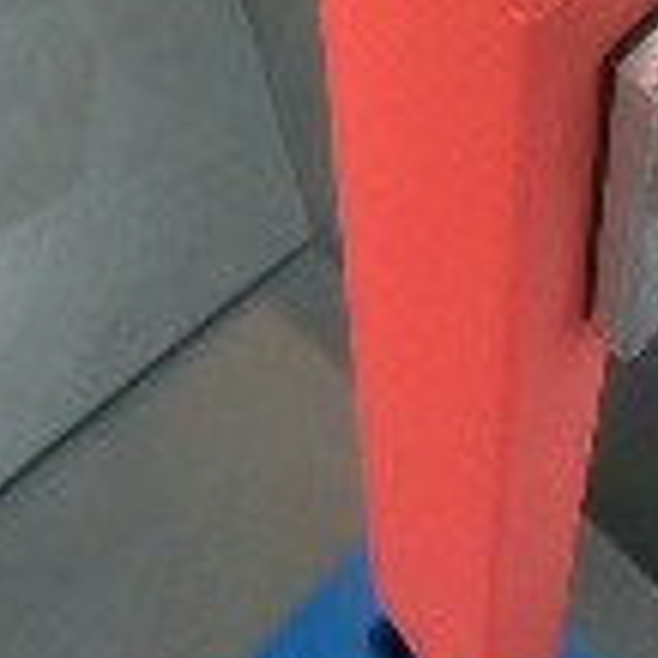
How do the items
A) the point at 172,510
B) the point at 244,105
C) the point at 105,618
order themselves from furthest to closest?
the point at 244,105 > the point at 172,510 > the point at 105,618

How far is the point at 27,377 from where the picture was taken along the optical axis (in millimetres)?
499

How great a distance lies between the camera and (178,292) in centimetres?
53.4

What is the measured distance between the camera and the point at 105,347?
0.52 meters

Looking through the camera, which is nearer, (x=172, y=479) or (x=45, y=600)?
(x=45, y=600)

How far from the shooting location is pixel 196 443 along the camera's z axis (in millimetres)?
498

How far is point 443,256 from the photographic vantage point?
0.451ft

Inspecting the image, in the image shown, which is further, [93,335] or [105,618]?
[93,335]

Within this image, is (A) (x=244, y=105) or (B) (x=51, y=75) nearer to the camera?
(B) (x=51, y=75)

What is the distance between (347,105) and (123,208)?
0.40 metres

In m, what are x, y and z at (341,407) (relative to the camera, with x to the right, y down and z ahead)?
(0.008, 0.031, 0.503)

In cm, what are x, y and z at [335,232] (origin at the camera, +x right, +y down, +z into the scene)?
(0.5, -4.2, 55.3)

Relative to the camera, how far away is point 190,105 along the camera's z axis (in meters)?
0.55

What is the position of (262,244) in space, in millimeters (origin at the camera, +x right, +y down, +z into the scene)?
(-36, -36, 556)

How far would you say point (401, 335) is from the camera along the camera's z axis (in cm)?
15.8

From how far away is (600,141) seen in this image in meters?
0.12

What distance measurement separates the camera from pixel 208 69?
0.55 meters

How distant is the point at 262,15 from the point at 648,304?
17.74 inches

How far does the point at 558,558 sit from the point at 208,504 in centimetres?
31.3

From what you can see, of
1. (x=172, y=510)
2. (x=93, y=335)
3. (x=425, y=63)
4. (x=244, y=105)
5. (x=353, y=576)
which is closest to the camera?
(x=425, y=63)

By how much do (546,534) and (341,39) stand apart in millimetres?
82

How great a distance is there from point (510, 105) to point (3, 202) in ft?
1.43

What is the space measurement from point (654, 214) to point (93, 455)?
42.1cm
